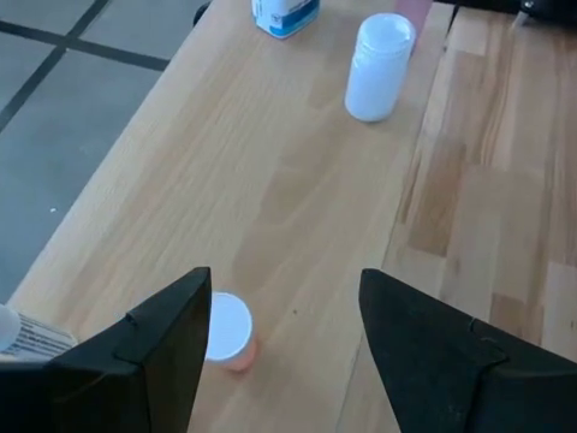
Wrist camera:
(1) If the rule is 'grab the white bottle at (387,30) unless it is closer to the camera than the white cap at (226,343)', should the white bottle at (387,30) be grabbed?
Solution: yes
(2) Would light from a torch held at the white bottle at (387,30) have to travel left or right across the picture to reach the white cap at (226,343)?
Solution: left
(3) After a quarter turn clockwise, is the white bottle at (387,30) below or above the white cap at (226,343)?
Solution: below
(4) If this photo were flipped upside down, would the small white-capped plastic bottle at (280,25) appear below the white cap at (226,343)?
Solution: yes
(5) Someone says the small white-capped plastic bottle at (280,25) is farther from the camera than the white cap at (226,343). Are they right?
Solution: yes
